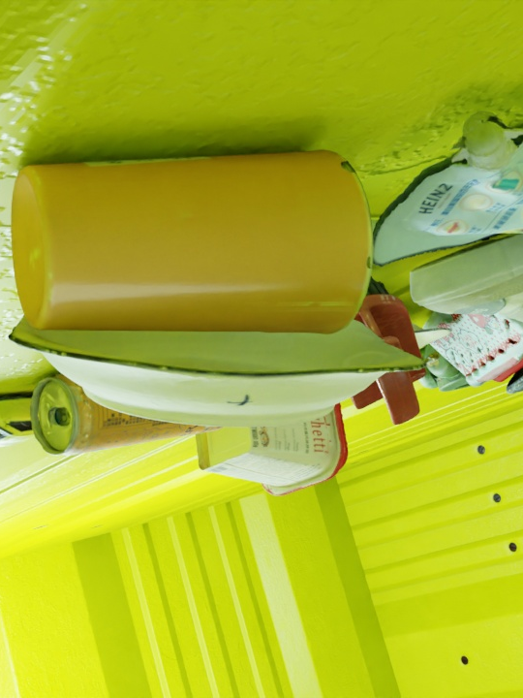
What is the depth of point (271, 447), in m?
0.819
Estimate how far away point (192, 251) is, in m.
0.309
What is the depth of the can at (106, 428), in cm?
66.4
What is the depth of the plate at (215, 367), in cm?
39.7
